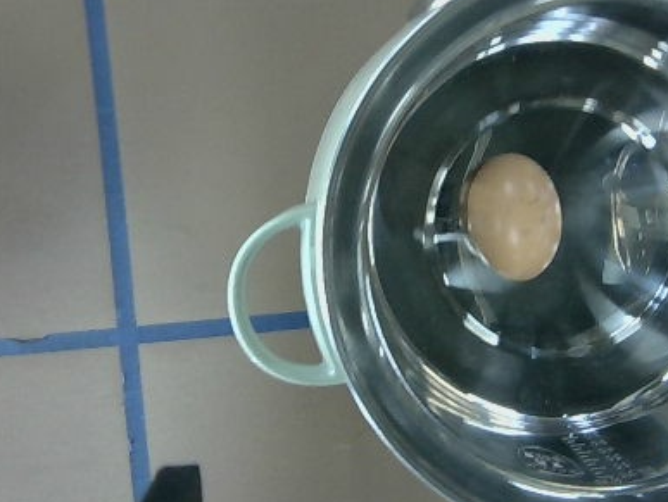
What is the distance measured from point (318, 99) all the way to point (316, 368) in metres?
0.159

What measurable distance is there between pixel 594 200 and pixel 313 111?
15.5cm

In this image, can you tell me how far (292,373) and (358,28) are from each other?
19.3 centimetres

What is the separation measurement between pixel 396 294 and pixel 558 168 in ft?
0.346

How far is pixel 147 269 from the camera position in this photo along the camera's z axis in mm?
434

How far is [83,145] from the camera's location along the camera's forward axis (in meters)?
0.424

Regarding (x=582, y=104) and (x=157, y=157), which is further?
(x=157, y=157)

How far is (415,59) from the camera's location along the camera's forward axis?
296 millimetres

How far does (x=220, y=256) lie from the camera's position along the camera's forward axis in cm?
43.4

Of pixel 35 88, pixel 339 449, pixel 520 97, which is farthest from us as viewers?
pixel 339 449

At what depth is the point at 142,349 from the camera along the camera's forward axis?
44.0 centimetres

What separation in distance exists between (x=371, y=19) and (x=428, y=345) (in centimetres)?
17.4

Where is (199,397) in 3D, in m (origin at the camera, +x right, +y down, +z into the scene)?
(-0.072, 0.079, 0.444)

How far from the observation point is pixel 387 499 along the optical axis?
454 millimetres

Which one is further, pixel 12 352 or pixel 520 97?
pixel 12 352

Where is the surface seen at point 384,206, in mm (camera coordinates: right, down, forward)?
(24, -22, 383)

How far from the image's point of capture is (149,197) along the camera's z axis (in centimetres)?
42.8

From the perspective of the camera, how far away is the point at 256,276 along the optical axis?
0.436m

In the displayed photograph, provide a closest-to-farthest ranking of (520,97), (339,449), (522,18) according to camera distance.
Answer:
(522,18), (520,97), (339,449)

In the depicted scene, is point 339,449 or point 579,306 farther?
point 339,449

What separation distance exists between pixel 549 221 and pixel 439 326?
7.7 centimetres

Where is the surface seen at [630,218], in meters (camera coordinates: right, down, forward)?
(0.152, -0.017, 0.402)

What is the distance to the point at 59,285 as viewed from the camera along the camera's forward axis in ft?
1.423
